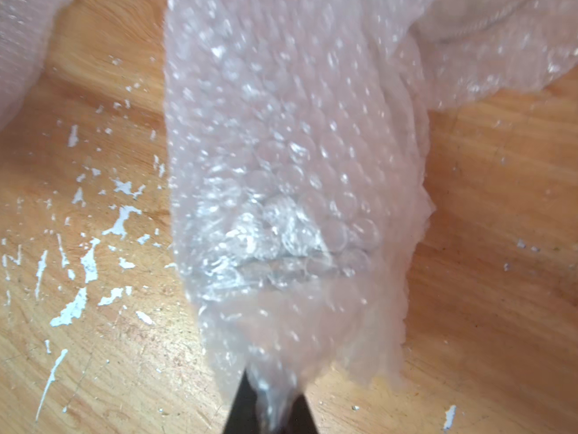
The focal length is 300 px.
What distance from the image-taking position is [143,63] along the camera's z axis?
25.0 cm

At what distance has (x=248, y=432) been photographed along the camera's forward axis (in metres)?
0.068

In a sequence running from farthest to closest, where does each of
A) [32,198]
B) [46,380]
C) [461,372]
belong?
1. [32,198]
2. [46,380]
3. [461,372]

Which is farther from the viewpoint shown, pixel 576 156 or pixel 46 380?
pixel 46 380

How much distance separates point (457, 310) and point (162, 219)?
0.201 metres

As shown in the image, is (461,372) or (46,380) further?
(46,380)

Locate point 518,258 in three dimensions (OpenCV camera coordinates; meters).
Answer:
(0.125, 0.021, 0.173)

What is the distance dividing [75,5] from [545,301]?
44.4 cm

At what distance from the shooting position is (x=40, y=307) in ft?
0.750

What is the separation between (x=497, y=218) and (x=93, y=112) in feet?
1.038

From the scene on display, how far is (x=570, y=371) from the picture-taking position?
0.528 feet

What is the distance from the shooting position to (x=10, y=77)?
0.896 feet

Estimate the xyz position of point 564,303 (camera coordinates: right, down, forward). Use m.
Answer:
(0.142, 0.041, 0.166)

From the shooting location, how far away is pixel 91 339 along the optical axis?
0.215 m

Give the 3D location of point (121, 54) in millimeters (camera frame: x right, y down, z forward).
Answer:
(-154, -139, 257)

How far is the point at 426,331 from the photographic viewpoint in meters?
0.175

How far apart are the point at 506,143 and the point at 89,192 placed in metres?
0.303

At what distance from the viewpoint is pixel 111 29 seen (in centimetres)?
26.5

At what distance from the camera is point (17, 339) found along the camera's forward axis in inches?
8.98

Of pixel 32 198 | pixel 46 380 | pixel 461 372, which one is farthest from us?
pixel 32 198

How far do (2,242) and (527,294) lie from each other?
390mm

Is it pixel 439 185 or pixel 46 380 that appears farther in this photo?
pixel 46 380
